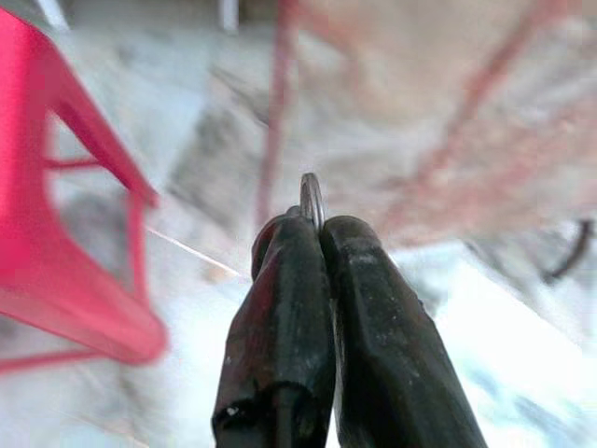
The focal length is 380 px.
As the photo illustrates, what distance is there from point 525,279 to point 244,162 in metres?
0.670

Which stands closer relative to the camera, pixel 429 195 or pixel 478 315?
pixel 429 195

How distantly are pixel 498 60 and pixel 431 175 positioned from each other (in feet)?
0.475

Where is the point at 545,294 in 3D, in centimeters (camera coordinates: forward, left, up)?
(80.3, -55.2, -17.0)

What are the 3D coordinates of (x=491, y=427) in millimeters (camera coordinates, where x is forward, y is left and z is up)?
(671, -363, -383)

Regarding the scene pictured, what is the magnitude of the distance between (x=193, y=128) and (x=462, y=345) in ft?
2.379

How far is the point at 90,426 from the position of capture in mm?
592

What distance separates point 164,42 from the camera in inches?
35.87

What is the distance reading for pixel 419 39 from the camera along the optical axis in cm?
20.2

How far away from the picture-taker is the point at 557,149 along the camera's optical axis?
1.236ft

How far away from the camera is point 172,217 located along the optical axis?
75.5cm

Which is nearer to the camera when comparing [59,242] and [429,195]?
[59,242]

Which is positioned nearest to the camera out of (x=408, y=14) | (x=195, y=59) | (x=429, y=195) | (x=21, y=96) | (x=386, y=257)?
(x=386, y=257)

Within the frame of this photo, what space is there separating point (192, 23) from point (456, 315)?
925 millimetres

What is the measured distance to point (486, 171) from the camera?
0.382 m

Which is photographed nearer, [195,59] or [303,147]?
[303,147]

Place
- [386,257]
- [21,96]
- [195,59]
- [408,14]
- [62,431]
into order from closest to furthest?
[386,257]
[408,14]
[21,96]
[62,431]
[195,59]

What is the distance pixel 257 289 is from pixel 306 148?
0.217 meters

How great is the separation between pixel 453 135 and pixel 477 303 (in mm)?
589

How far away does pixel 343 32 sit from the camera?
0.616 ft

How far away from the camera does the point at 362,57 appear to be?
205 mm

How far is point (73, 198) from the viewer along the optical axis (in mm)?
748

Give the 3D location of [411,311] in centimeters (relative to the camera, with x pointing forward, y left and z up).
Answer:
(6.1, -1.9, -1.5)
